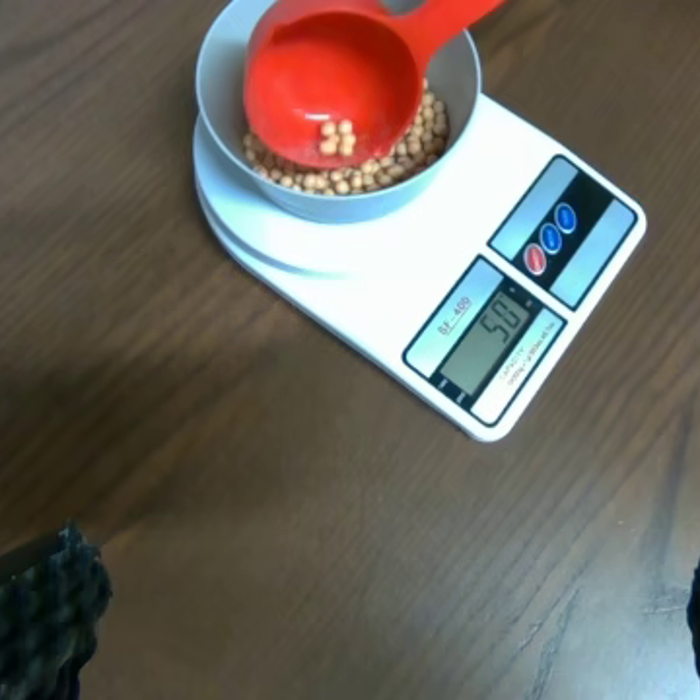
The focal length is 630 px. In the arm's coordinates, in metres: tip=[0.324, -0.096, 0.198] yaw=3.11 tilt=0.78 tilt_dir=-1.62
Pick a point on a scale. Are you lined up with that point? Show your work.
Scale: at (457, 284)
Where the gripper would land if lowered vertically: (386, 565)
Error right in the picture ≈ 0.032 m
Error up in the picture ≈ 0.130 m
Picture right, in the arm's axes = (cos(yaw), sin(yaw)) = (cos(3.11), sin(3.11)) = (-1.000, 0.032)
Picture up, in the arm's axes = (-sin(yaw), cos(yaw)) = (-0.032, -1.000)
Move = error right × picture right + error up × picture up = 0.032 × (-1.000, 0.032) + 0.130 × (-0.032, -1.000) = (-0.036, -0.129) m
Target = tip + move = (0.324, -0.096) + (-0.036, -0.129) = (0.288, -0.225) m
Length of the move = √((-0.036)² + (-0.129)²) = 0.134 m
Lined up (within 0.02 m)? 0.134 ≥ 0.02, so no
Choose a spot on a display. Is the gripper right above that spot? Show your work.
Display: at (490, 337)
Where the gripper would land if lowered vertically: (386, 565)
Error right in the picture ≈ 0.049 m
Error up in the picture ≈ 0.106 m
Picture right, in the arm's axes = (cos(yaw), sin(yaw)) = (cos(3.11), sin(3.11)) = (-1.000, 0.032)
Picture up, in the arm's axes = (-sin(yaw), cos(yaw)) = (-0.032, -1.000)
Move = error right × picture right + error up × picture up = 0.049 × (-1.000, 0.032) + 0.106 × (-0.032, -1.000) = (-0.052, -0.104) m
Target = tip + move = (0.324, -0.096) + (-0.052, -0.104) = (0.272, -0.200) m
Length of the move = √((-0.052)² + (-0.104)²) = 0.116 m
Lined up (within 0.02 m)? 0.116 ≥ 0.02, so no
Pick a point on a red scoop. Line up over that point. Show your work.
Red scoop: at (341, 55)
Where the gripper would land if lowered vertically: (386, 565)
Error right in the picture ≈ -0.020 m
Error up in the picture ≈ 0.173 m
Picture right, in the arm's axes = (cos(yaw), sin(yaw)) = (cos(3.11), sin(3.11)) = (-1.000, 0.032)
Picture up, in the arm's axes = (-sin(yaw), cos(yaw)) = (-0.032, -1.000)
Move = error right × picture right + error up × picture up = -0.020 × (-1.000, 0.032) + 0.173 × (-0.032, -1.000) = (0.014, -0.174) m
Target = tip + move = (0.324, -0.096) + (0.014, -0.174) = (0.338, -0.270) m
Length of the move = √(0.014² + (-0.174)²) = 0.175 m
Lined up to begin with (within 0.02 m)? 0.175 ≥ 0.02, so no
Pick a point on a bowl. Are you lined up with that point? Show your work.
Bowl: at (224, 51)
Where the gripper would land if lowered vertically: (386, 565)
Error right in the picture ≈ -0.076 m
Error up in the picture ≈ 0.212 m
Picture right, in the arm's axes = (cos(yaw), sin(yaw)) = (cos(3.11), sin(3.11)) = (-1.000, 0.032)
Picture up, in the arm's axes = (-sin(yaw), cos(yaw)) = (-0.032, -1.000)
Move = error right × picture right + error up × picture up = -0.076 × (-1.000, 0.032) + 0.212 × (-0.032, -1.000) = (0.069, -0.214) m
Target = tip + move = (0.324, -0.096) + (0.069, -0.214) = (0.393, -0.310) m
Length of the move = √(0.069² + (-0.214)²) = 0.225 m
Lined up (within 0.02 m)? 0.225 ≥ 0.02, so no
